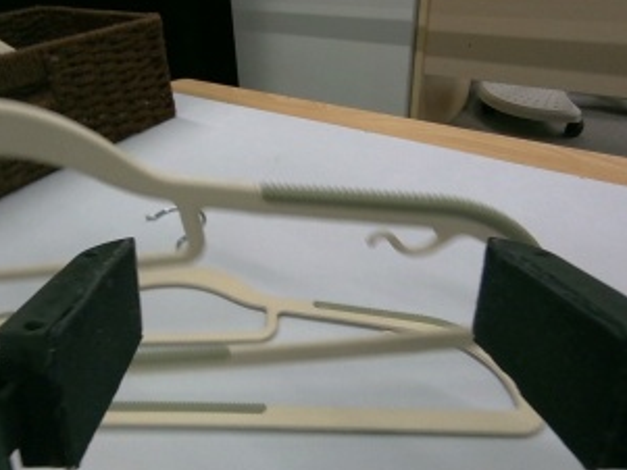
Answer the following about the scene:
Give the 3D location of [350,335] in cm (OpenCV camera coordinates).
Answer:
(2.1, 5.8, 26.5)

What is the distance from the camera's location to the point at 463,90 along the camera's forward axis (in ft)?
6.28

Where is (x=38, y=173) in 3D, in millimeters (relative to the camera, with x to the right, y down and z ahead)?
(-276, -62, 427)

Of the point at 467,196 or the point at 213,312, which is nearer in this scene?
the point at 213,312

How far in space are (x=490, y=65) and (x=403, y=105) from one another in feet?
0.93

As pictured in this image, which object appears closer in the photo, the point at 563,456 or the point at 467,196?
the point at 563,456

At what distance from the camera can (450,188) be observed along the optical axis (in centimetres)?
39.1

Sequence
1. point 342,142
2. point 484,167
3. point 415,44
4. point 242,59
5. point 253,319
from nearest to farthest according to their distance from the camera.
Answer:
point 253,319
point 484,167
point 342,142
point 415,44
point 242,59

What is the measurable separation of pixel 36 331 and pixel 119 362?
0.03 m

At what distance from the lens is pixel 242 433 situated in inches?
8.55

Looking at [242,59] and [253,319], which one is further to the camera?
[242,59]

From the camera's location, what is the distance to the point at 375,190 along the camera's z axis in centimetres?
39.2

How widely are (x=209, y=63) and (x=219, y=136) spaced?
1.29m

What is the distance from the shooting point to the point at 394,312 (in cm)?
27.7

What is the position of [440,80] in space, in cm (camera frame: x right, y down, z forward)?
(44.4, -55.0, 164.9)

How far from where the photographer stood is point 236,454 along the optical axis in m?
0.21

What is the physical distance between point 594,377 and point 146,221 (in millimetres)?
350

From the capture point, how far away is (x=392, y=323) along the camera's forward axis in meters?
0.27

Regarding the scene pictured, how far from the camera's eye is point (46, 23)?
597 millimetres

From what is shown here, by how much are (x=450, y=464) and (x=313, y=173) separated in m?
0.27

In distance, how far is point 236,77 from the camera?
1794 mm

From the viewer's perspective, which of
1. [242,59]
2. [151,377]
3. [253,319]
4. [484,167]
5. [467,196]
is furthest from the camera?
[242,59]

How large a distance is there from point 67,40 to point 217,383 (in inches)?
14.32
